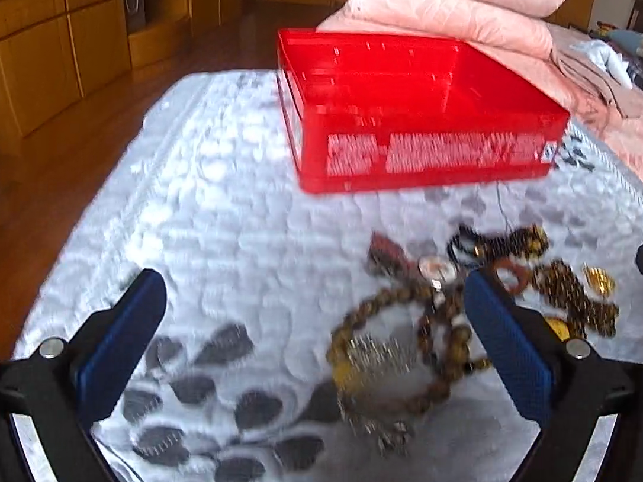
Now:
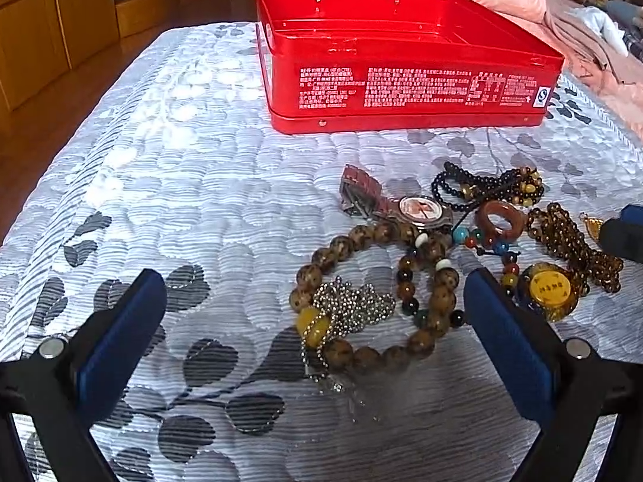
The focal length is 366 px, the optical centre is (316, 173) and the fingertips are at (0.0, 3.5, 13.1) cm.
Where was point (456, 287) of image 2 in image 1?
[469, 340]
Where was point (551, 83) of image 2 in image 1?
[557, 138]
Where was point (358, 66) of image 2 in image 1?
[381, 132]
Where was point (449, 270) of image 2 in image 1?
[463, 327]
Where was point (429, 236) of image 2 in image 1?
[446, 296]
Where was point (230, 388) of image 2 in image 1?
[276, 431]
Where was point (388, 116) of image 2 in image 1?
[406, 176]
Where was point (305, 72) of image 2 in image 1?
[333, 139]
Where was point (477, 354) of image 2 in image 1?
[486, 399]
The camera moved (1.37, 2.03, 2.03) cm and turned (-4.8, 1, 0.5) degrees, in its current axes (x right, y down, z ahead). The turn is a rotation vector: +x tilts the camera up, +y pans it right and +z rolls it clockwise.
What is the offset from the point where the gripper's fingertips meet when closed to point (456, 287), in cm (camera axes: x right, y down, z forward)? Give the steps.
In image 1: (469, 340)
Lens distortion: too large to triangulate
Depth by eye ≈ 14.3 cm
Right of the camera ≈ 6.0 cm
Down from the camera ≈ 4.9 cm
From the fingertips = (right, down, depth) − fingertips = (6.0, 4.9, 14.3) − (0.0, 3.5, 13.1) = (6.0, 1.4, 1.2) cm
Between the fingers? no
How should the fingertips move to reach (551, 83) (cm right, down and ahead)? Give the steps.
In image 1: (557, 138)
Lens distortion: too large to triangulate
Depth by eye ≈ 25.6 cm
Right of the camera ≈ 19.9 cm
Down from the camera ≈ -7.6 cm
From the fingertips = (right, down, depth) − fingertips = (19.9, -7.6, 25.6) − (0.0, 3.5, 13.1) = (19.9, -11.1, 12.5) cm
Between the fingers? no
